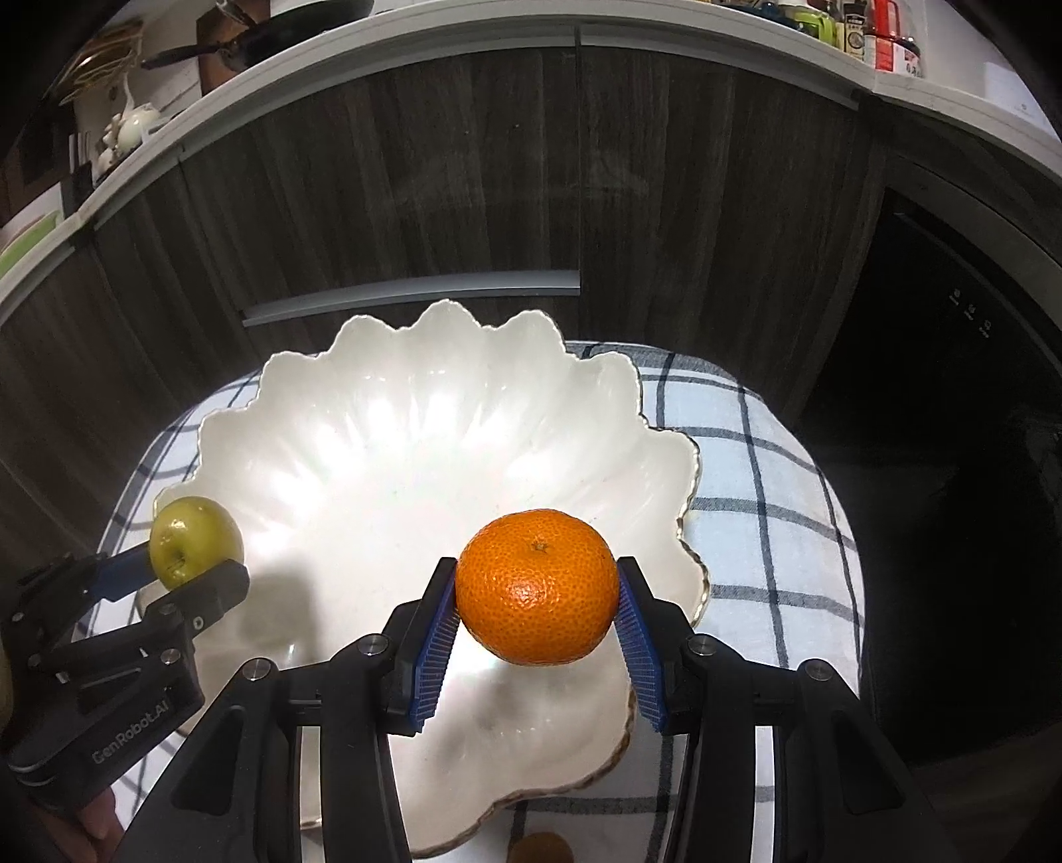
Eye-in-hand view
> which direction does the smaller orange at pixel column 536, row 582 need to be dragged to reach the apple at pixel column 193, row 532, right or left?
left
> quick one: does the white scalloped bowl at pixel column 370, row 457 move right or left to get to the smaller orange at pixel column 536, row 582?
right
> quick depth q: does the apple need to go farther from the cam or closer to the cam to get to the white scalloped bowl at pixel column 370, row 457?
farther
